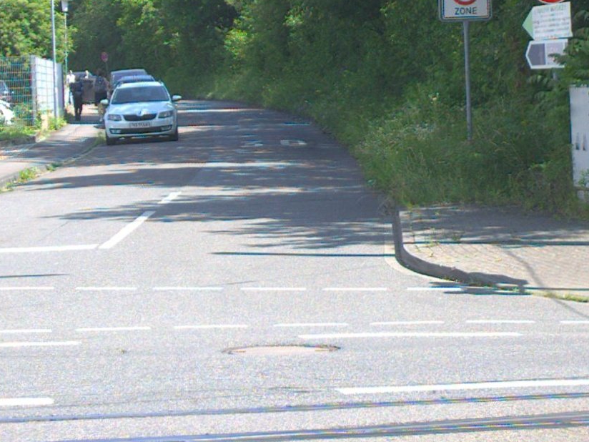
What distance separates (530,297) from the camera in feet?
64.3

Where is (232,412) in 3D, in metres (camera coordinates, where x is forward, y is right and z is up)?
(11.71, -0.30, -0.90)

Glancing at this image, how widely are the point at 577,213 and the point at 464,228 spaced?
1751 mm

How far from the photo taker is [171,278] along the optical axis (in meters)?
21.6

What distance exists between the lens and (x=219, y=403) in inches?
485

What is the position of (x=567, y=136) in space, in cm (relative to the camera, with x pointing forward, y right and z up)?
(2935, 328, 100)

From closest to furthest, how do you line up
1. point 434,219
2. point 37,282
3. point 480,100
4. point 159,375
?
point 159,375, point 37,282, point 434,219, point 480,100

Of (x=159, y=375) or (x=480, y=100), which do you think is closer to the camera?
(x=159, y=375)

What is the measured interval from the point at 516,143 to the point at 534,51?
3.26 meters

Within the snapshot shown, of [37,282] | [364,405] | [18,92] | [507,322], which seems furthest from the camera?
[18,92]

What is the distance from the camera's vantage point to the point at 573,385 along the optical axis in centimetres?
1279

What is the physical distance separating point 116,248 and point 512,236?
4195 millimetres

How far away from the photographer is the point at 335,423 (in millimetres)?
11022

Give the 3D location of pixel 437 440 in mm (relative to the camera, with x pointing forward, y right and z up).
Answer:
(10434, 604, -925)

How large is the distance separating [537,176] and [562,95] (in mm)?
2362

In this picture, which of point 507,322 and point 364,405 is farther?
point 507,322

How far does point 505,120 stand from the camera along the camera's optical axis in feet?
104

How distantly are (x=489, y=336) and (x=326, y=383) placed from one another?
3.47 meters

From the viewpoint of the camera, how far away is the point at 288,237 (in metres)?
25.8

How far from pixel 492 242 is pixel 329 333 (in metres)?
6.44

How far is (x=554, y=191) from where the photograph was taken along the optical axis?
27.2 meters

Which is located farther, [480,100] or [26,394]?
[480,100]

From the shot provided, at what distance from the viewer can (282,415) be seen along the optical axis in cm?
1139
